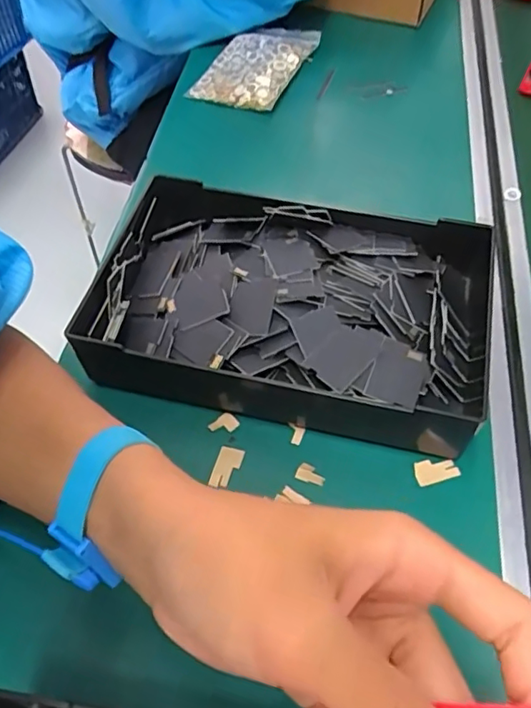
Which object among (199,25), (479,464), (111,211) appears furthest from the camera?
(111,211)

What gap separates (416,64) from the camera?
562 mm

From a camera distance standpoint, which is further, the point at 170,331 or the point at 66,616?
the point at 170,331

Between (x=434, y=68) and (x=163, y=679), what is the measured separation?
0.569 metres

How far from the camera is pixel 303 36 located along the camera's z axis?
625 millimetres

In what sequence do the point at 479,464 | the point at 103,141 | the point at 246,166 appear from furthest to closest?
the point at 103,141, the point at 246,166, the point at 479,464

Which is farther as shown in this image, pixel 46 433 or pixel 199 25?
pixel 199 25

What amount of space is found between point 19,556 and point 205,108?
0.644 m

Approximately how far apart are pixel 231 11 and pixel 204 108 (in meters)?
0.164

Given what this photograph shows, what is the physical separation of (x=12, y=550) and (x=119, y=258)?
0.196m

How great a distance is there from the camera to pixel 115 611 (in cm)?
31.5

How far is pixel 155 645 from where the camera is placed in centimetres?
31.0

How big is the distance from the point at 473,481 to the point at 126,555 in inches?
8.95

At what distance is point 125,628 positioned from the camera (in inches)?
12.28

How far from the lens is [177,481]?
0.220 m

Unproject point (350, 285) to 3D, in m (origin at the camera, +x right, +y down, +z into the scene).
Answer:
(0.057, -0.045, 0.376)

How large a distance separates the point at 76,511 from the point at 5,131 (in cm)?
168.6

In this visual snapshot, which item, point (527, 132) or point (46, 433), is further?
point (527, 132)

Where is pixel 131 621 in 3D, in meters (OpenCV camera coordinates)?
(-0.075, 0.150, 0.314)

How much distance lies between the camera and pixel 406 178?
704 millimetres

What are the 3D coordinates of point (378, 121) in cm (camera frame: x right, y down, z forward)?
(12.7, -26.1, 63.9)

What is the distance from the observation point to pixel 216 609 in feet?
0.560

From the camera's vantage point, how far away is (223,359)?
342mm
